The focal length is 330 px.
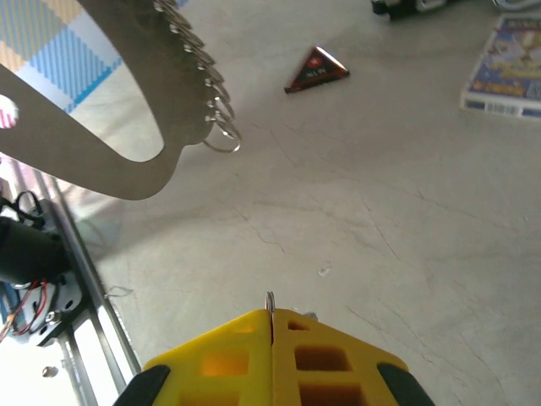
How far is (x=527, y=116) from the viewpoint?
24.1 centimetres

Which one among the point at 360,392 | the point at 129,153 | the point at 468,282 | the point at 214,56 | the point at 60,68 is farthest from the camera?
the point at 60,68

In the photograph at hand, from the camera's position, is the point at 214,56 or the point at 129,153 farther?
the point at 214,56

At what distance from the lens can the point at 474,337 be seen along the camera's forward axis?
19.7cm

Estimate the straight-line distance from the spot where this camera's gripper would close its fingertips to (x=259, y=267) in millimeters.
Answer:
184

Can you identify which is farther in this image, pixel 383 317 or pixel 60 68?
pixel 60 68

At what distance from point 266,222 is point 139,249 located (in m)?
0.14

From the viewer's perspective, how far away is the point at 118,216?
1.242 feet

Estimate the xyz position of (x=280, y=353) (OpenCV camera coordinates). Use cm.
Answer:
(0.3, 3.0, 6.7)

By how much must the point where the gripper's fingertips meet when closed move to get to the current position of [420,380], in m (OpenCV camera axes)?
(0.091, 0.071, 0.105)

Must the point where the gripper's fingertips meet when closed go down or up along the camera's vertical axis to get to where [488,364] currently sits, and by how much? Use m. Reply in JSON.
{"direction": "down", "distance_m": 0.057}

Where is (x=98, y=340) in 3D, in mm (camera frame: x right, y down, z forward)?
(-158, 128, 309)

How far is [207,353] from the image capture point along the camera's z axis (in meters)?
0.07

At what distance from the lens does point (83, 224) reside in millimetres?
399

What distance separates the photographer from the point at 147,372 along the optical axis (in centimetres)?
6.2

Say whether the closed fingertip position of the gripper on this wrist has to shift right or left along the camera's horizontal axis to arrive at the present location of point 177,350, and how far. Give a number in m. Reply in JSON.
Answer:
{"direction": "left", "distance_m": 0.020}

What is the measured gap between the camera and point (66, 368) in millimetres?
308

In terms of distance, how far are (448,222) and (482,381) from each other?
0.325 feet

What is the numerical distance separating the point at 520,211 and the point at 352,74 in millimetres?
196

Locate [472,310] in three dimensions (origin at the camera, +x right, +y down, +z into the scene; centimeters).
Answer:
(12.7, 6.6, 20.3)

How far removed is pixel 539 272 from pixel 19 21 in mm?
695

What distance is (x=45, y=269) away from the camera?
35.6cm

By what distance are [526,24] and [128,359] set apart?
0.43m

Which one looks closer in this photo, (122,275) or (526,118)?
(526,118)

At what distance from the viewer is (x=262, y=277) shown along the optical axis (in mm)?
271

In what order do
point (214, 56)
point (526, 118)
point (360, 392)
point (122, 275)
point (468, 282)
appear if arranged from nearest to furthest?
point (360, 392), point (468, 282), point (526, 118), point (122, 275), point (214, 56)

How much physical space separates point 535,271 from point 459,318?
5.3 cm
